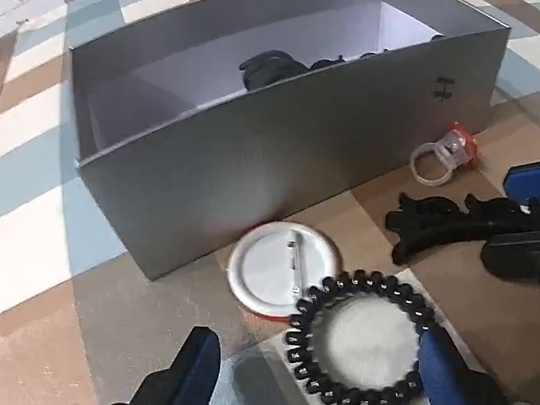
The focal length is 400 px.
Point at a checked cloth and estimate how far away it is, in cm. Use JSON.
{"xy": [12, 156], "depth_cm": 19.7}
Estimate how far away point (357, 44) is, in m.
0.228
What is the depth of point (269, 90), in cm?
11.3
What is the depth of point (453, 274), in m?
0.150
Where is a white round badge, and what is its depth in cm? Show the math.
Location: (283, 270)
Edges: (239, 302), (317, 230)
Size in the image = sqrt((317 - 239)**2 + (302 - 230)**2) = 106 px
True size ~ 4.1 cm
Depth = focal length * true size / size in the image = 400 * 4.1 / 106 = 15.5 cm
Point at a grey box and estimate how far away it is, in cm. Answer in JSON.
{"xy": [253, 142], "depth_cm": 12.6}
